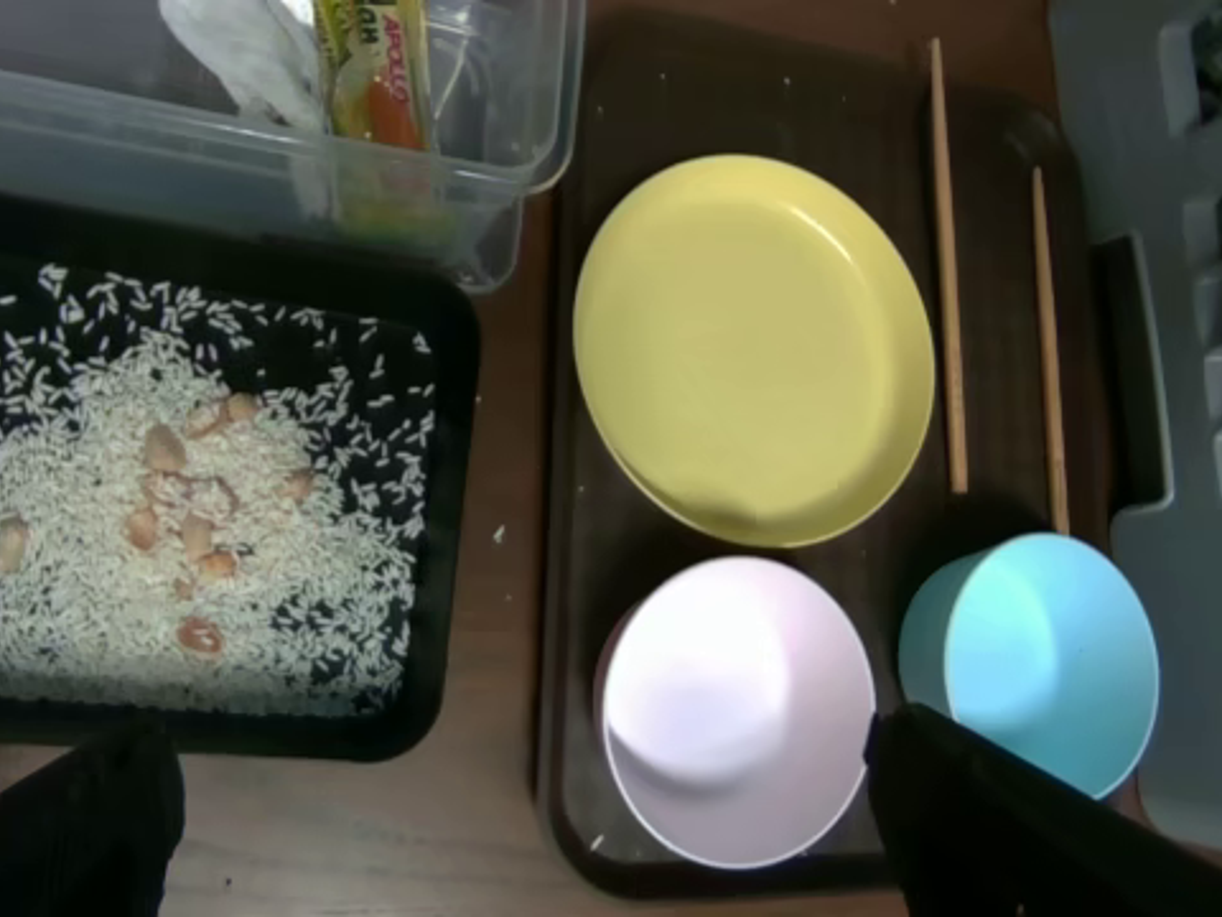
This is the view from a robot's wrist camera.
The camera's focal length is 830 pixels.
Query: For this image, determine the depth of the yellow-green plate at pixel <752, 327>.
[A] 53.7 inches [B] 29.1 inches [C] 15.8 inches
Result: [C]
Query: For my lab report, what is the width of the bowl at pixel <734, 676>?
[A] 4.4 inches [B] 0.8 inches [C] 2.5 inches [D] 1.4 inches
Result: [A]
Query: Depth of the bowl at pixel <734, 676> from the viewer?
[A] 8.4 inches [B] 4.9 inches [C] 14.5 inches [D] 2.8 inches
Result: [C]
